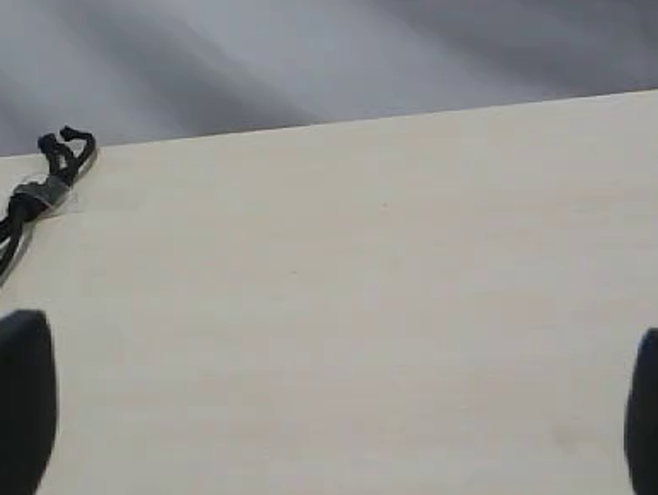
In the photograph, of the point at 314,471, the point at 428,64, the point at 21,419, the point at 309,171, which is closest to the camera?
the point at 21,419

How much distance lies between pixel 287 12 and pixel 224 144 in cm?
35.8

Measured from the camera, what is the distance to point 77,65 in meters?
1.086

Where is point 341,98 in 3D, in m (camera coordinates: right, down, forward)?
(0.016, -0.190, 1.057)

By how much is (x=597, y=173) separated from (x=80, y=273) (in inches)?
14.17

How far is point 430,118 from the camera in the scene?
2.308 ft

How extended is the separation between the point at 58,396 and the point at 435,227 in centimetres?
46.0

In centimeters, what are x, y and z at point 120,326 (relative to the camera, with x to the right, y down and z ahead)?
(-12.5, 4.7, 51.0)

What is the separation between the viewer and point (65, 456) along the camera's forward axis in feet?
0.362

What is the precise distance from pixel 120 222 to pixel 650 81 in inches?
26.23

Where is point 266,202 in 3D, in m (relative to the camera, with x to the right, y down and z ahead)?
(-0.046, -0.033, 0.617)

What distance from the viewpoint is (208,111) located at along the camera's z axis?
3.584 ft

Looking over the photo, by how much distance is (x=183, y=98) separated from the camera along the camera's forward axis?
42.87 inches

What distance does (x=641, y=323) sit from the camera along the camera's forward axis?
44.4 cm

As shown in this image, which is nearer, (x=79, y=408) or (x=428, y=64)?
(x=79, y=408)

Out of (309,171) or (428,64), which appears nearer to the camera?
(309,171)

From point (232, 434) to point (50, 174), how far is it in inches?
14.43

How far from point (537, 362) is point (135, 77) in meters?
0.795

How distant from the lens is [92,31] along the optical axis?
1.058 metres

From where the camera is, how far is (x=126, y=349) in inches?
19.34

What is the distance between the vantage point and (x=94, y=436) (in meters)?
0.432

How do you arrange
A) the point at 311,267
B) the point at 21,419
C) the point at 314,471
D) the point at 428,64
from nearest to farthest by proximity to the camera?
1. the point at 21,419
2. the point at 314,471
3. the point at 311,267
4. the point at 428,64

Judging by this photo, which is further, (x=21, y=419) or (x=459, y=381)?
(x=459, y=381)
